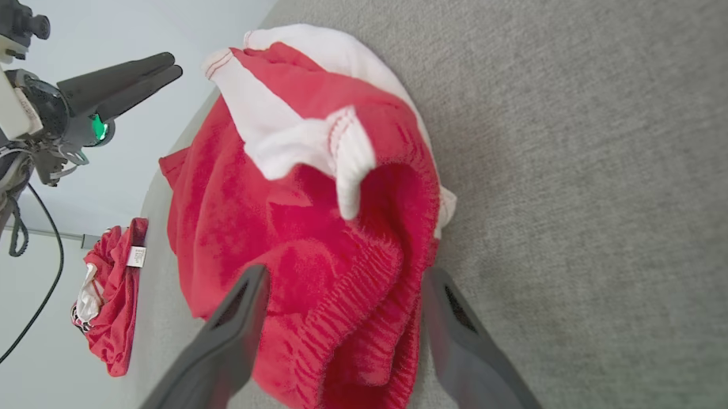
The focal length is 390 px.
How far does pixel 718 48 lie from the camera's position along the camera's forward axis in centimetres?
9.6

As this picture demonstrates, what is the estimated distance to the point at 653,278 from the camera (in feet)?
0.31

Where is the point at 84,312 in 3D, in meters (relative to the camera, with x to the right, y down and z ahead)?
(-0.369, 0.140, 0.480)

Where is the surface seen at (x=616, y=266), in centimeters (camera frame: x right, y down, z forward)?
(6.5, 1.6, 10.0)

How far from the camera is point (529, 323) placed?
113 mm

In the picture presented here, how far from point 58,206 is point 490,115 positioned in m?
1.36

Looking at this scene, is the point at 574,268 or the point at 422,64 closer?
the point at 574,268

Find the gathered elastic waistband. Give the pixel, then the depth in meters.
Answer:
(360, 309), 0.119 meters

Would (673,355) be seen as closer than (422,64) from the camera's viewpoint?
Yes

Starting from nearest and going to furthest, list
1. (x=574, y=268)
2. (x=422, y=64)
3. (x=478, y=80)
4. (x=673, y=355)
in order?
1. (x=673, y=355)
2. (x=574, y=268)
3. (x=478, y=80)
4. (x=422, y=64)

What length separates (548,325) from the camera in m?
0.11

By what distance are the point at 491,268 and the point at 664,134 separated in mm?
57

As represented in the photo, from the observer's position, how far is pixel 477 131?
0.14 meters

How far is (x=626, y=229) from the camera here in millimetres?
100

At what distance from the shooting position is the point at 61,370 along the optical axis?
94.3 cm

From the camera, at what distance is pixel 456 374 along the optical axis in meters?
0.08

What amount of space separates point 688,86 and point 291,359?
0.461ft

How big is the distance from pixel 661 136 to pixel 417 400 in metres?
0.11
